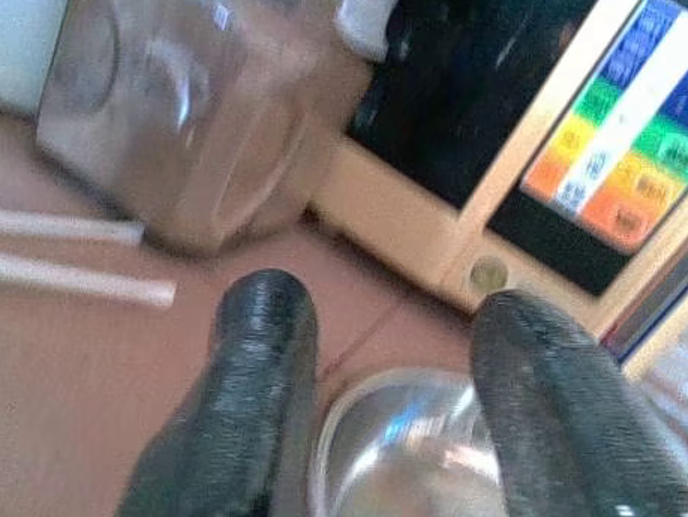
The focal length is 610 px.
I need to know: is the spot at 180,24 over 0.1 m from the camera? yes
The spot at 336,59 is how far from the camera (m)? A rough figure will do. about 0.26 m
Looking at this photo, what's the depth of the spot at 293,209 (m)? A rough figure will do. about 0.33 m
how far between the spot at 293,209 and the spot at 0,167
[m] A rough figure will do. about 0.14 m
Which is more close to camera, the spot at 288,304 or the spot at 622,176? the spot at 288,304
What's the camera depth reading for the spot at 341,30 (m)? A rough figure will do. about 0.25 m
